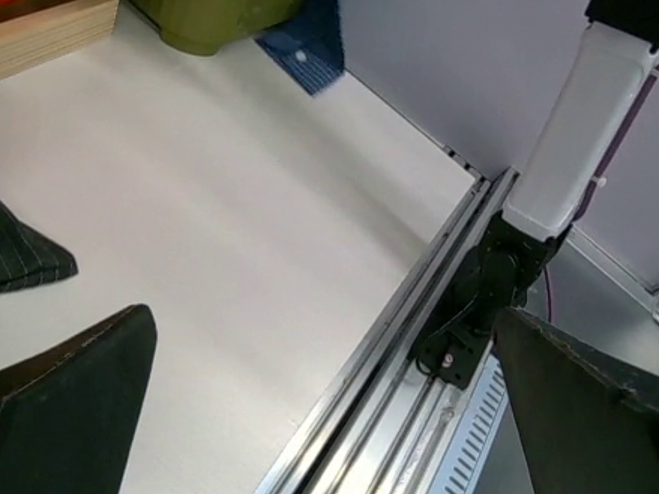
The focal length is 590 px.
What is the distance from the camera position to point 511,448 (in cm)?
59.4

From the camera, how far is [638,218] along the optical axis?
831mm

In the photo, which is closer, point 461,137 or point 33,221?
point 33,221

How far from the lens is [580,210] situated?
559mm

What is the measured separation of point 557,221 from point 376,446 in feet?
0.85

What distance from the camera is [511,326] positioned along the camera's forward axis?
5.40 inches

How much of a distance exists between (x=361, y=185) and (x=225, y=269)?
0.23m

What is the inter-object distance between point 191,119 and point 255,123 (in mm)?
80

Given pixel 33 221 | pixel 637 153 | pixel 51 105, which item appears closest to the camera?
pixel 33 221

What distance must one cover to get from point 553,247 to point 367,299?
0.638ft

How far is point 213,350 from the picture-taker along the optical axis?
513 mm

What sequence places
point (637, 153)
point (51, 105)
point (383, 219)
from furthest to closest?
point (637, 153)
point (383, 219)
point (51, 105)

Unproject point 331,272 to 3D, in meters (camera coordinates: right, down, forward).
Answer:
(0.002, 0.027, 0.621)

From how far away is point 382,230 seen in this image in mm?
692

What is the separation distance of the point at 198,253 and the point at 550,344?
477 millimetres

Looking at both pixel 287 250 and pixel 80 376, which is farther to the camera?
pixel 287 250

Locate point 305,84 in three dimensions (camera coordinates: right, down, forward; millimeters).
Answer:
(-32, -217, 780)

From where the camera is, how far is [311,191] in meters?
0.68

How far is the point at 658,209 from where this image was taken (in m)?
0.81

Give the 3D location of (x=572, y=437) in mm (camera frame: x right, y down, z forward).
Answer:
(43, 34, 103)

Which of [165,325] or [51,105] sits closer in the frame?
[165,325]

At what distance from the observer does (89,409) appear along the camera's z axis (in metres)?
0.11
